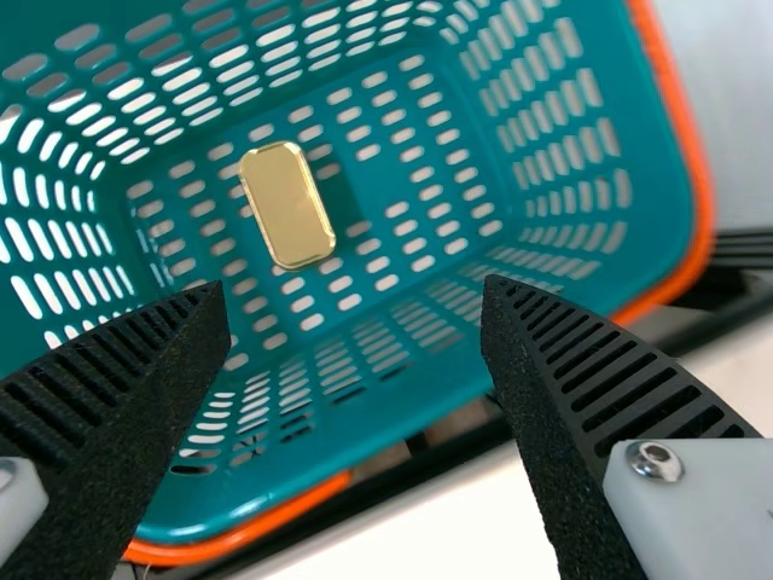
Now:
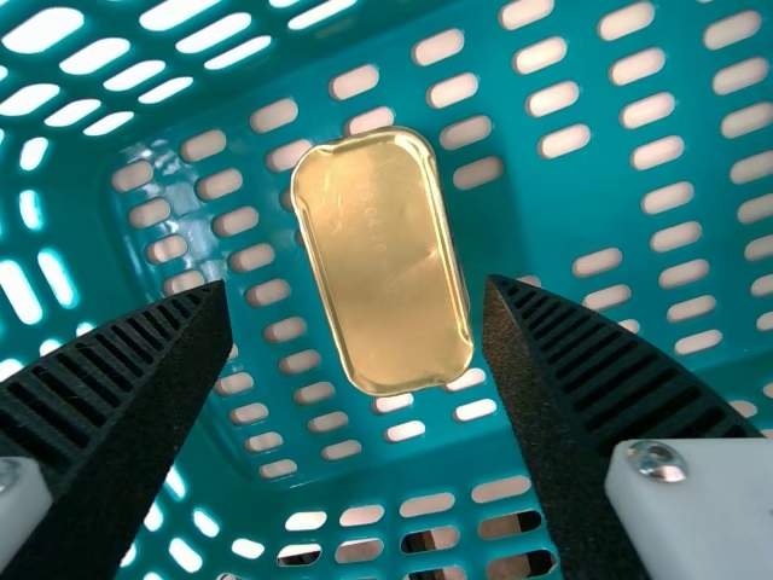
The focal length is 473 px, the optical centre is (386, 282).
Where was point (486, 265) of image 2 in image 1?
[340, 217]
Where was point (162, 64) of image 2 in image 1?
[172, 120]
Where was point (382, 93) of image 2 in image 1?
[275, 137]
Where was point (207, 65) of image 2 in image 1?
[191, 123]
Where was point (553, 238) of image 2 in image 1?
[371, 199]
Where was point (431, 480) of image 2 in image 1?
[328, 339]
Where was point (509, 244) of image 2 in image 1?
[350, 205]
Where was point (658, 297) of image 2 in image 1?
[430, 224]
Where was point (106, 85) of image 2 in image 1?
[144, 132]
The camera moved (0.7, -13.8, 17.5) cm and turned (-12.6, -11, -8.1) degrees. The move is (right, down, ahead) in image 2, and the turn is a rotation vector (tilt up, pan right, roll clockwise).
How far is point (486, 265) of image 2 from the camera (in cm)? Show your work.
Match in image 1: (340, 217)
Lens distortion: small
Without the rotation = (340, 217) rotated by (12.6, 11, 8.1) degrees = (449, 106)
Disparity in y = 106 - 265 = -159 px
Pixels from centre = 106 - 282 = -176 px
Depth = (focal length * move down - pixels from centre * move ahead) / disparity = (473 * (-13.8) - (-176) * 17.5) / (-159) = (-6527.4 - (-3080)) / (-159) = -3447.4 / (-159) = 21.7 cm
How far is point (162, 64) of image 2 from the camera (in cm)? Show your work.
Match in image 1: (172, 120)
Lens distortion: small
Without the rotation = (172, 120) rotated by (12.6, 11, 8.1) degrees = (290, -17)
Disparity in x = 290 - 162 = 128 px
Pixels from centre = 290 - 386 = -96 px
Depth = (focal length * move right - pixels from centre * move ahead) / disparity = (473 * 0.7 - (-96) * 17.5) / 128 = (331.1 - (-1680)) / 128 = 2011.1 / 128 = 15.7 cm
